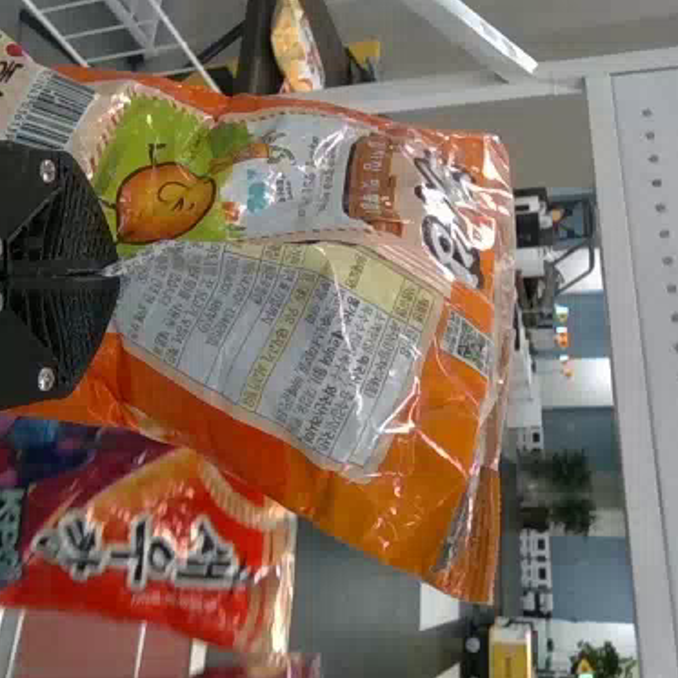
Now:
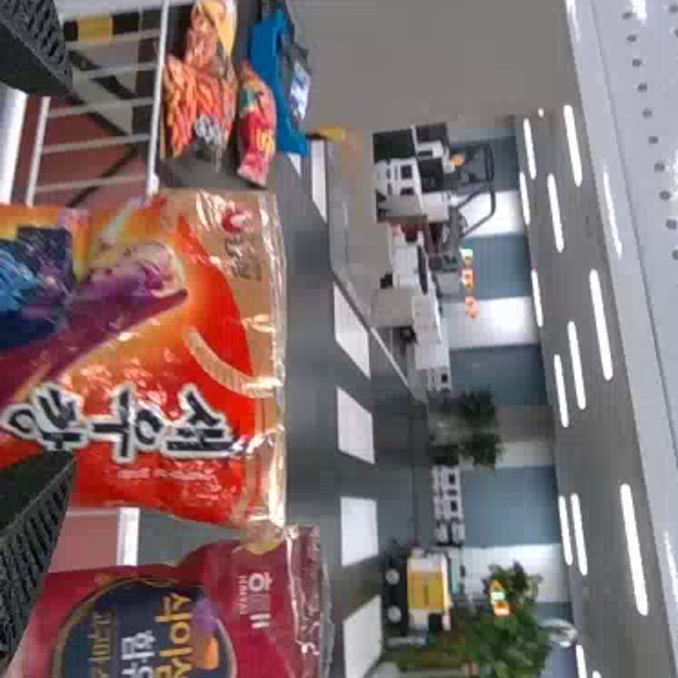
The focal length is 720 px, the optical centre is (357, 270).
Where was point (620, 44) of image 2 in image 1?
[645, 188]
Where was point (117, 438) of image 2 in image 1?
[131, 565]
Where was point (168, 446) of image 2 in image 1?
[177, 574]
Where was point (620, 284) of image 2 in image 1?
[626, 434]
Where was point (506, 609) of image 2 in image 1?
out of view
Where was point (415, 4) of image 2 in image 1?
hidden
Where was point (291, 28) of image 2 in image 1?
hidden
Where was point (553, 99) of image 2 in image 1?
hidden
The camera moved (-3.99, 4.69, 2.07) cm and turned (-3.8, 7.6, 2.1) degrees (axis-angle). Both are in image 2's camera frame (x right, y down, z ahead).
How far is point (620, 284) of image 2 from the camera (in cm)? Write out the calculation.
Same point in image 1: (626, 434)
Lens distortion: small
Without the rotation = (626, 434) rotated by (3.8, -7.6, -2.1) degrees = (524, 371)
Shift in x = 524 - 620 = -96 px
Pixels from centre = 524 - 357 = 167 px
Depth = (focal length * move right - pixels from centre * move ahead) / shift = (720 * (-3.99) - 167 * 2.07) / (-96) = (-2872.8 - 345.69) / (-96) = -3218.49 / (-96) = 33.5 cm
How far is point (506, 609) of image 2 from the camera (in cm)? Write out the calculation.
Same point in image 1: out of view, so can't triangulate
Depth: about 695.6 cm
